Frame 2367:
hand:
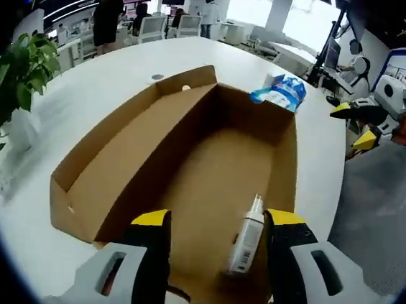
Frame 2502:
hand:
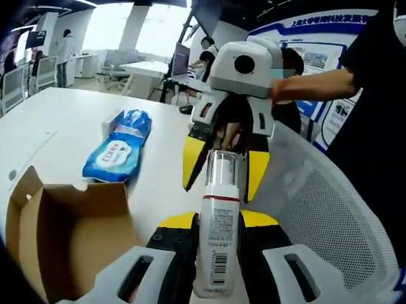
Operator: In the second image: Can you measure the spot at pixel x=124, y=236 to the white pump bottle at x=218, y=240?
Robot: The distance is about 20.6 centimetres.
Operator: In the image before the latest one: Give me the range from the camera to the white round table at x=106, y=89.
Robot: Around 36.9 centimetres.
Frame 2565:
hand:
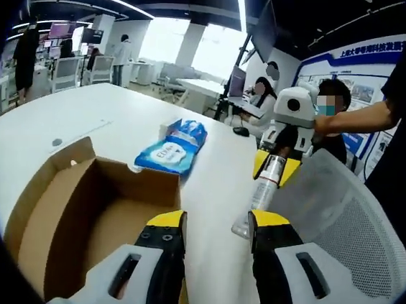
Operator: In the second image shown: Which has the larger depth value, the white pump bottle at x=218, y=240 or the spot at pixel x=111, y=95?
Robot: That's the spot at pixel x=111, y=95.
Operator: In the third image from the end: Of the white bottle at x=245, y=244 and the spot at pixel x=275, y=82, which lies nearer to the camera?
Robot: The white bottle at x=245, y=244 is the nearer one.
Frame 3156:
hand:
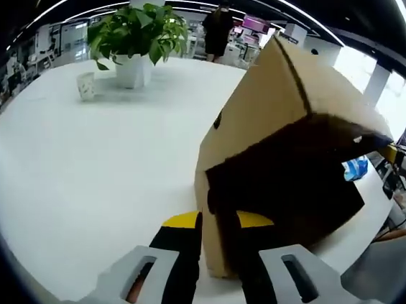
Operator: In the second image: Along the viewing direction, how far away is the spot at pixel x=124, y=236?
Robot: Roughly 20.5 centimetres from the viewpoint.
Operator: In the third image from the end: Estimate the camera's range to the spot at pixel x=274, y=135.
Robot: Depth: 33.1 centimetres.
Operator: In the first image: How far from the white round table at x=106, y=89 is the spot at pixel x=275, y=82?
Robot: Around 54.4 centimetres.
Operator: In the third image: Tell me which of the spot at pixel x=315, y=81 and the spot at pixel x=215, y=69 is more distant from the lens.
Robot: The farther one is the spot at pixel x=215, y=69.
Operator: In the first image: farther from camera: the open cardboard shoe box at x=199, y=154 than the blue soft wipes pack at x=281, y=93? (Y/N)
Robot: N
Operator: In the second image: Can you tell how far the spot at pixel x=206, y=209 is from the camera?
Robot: It's roughly 10.3 centimetres from the lens.
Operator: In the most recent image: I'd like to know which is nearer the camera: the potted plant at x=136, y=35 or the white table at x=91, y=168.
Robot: The white table.
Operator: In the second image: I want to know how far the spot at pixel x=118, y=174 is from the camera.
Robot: Close to 26.4 centimetres.
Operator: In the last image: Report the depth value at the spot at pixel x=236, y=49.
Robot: It's 249.4 centimetres away.
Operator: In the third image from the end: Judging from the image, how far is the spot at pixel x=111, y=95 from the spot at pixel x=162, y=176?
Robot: Best guess: 62.4 centimetres.
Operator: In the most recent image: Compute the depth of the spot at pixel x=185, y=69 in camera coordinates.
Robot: The depth is 69.2 centimetres.
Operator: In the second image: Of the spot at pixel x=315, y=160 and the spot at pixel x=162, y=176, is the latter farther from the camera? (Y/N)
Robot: Y
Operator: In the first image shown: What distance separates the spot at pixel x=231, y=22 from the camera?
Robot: Around 360.7 centimetres.
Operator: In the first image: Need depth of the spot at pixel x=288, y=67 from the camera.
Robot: About 198.6 centimetres from the camera.
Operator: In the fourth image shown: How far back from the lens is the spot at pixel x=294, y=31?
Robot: It's 383.3 centimetres away.
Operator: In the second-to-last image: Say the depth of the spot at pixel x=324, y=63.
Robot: 191.3 centimetres from the camera.
